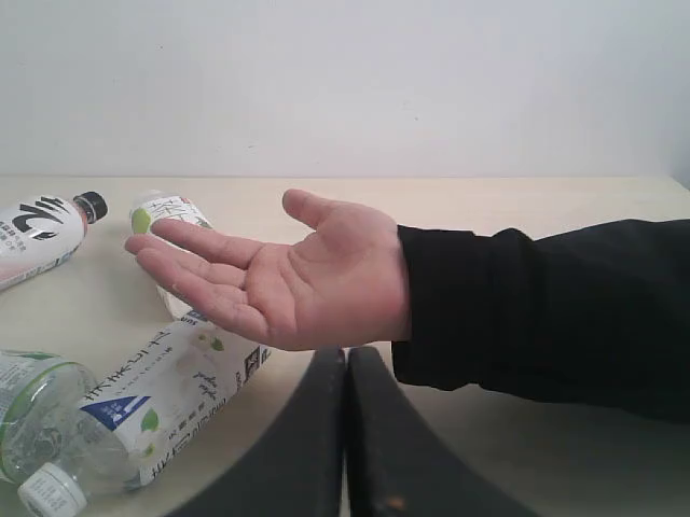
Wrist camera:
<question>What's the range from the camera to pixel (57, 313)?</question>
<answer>About 45.4 cm.</answer>
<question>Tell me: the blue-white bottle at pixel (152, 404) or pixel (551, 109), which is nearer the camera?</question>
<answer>The blue-white bottle at pixel (152, 404).</answer>
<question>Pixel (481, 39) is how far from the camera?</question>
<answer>About 59.7 cm.</answer>
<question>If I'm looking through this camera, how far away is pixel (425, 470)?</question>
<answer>About 7.1 cm.</answer>
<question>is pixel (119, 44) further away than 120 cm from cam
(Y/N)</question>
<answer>N.</answer>
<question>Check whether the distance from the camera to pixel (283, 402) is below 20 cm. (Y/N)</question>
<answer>N.</answer>
